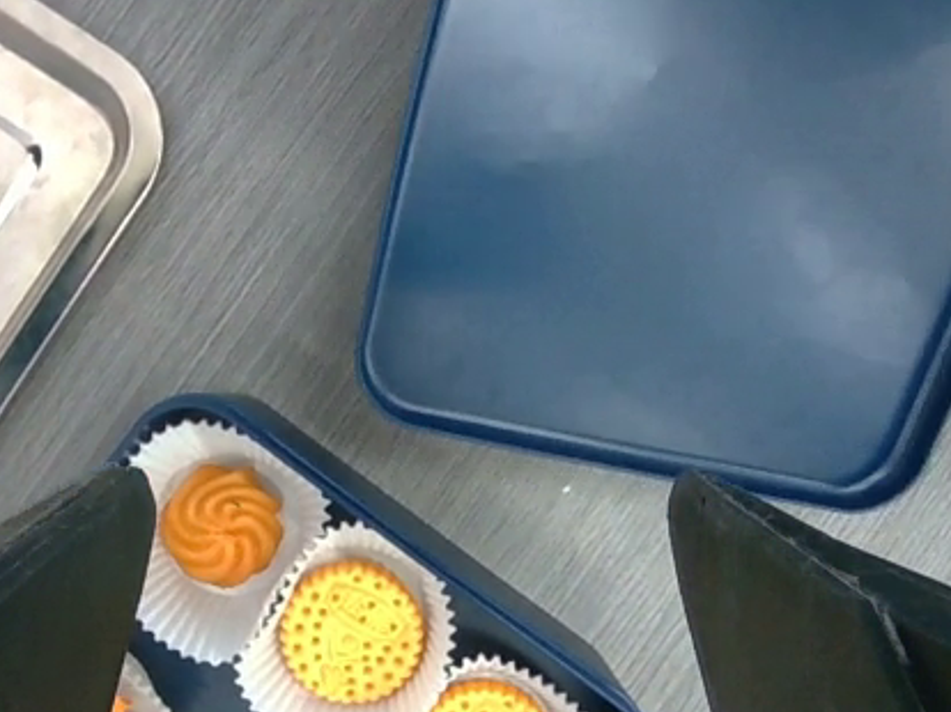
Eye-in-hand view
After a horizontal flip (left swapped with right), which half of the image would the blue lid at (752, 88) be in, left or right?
left

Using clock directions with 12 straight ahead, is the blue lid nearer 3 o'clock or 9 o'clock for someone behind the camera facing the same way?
3 o'clock

